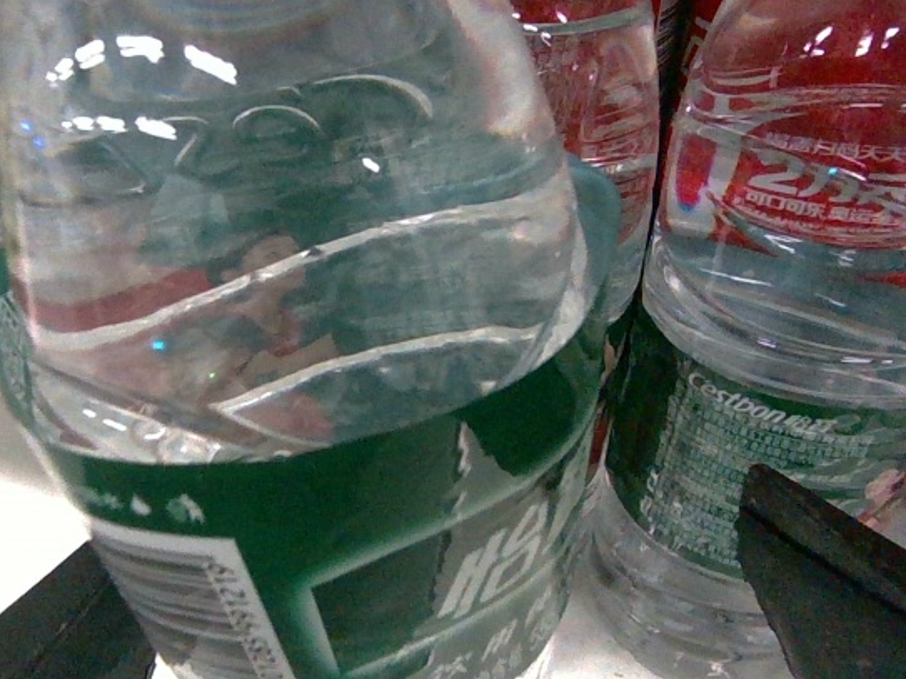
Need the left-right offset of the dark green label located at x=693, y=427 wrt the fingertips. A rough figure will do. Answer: Right 2 inches
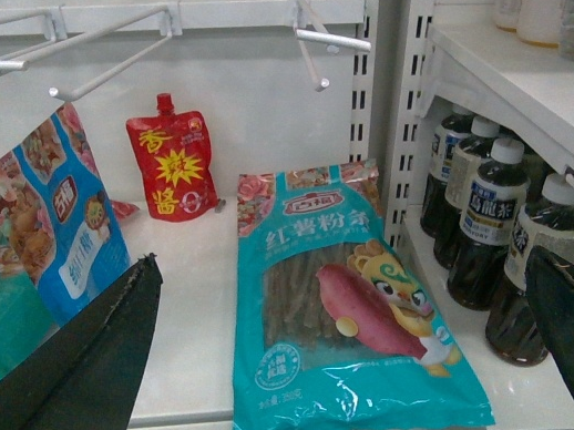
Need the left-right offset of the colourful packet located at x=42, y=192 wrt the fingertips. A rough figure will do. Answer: Left 8 inches
